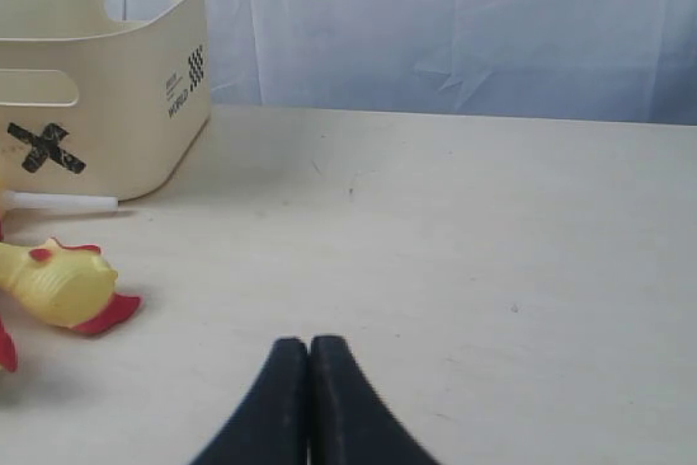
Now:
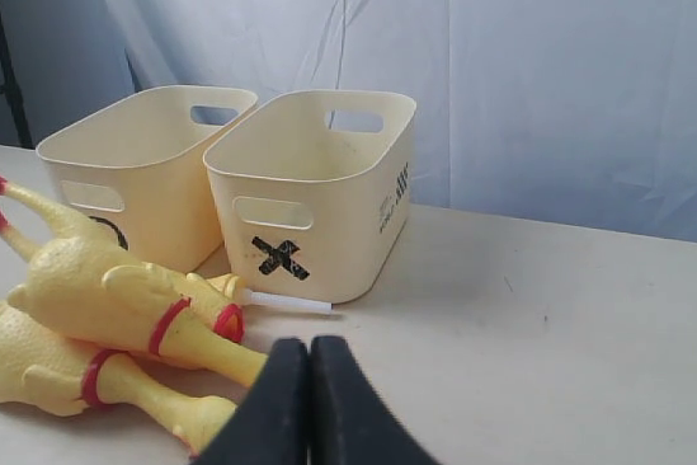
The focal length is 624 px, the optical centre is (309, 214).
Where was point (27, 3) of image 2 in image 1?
out of view
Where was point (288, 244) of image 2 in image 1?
[54, 128]
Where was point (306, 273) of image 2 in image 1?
[82, 164]
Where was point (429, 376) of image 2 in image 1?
[229, 257]
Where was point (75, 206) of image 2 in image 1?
out of view
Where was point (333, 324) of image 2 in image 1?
[122, 221]
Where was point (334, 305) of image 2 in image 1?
[122, 201]
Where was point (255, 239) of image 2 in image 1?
[11, 126]
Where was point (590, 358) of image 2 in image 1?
[396, 221]
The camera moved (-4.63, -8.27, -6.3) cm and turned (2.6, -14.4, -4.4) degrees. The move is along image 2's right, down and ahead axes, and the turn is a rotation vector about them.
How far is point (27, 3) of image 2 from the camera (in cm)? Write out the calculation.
Match in image 1: out of view, so can't triangulate
Depth by eye: about 124.5 cm
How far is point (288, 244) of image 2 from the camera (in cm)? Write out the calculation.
Match in image 1: (54, 128)
Lens distortion: small
With the camera's turn undone = (54, 128) rotated by (-2.6, 14.4, 4.4) degrees = (230, 149)
Parallax in y = 149 - 244 = -95 px
Pixels from centre = 149 - 214 = -65 px
Depth = (focal length * move down - pixels from centre * move ahead) / parallax = (624 * (-8.27) - (-65) * (-6.3)) / (-95) = (-5160.48 - 409.5) / (-95) = -5569.98 / (-95) = 58.6 cm
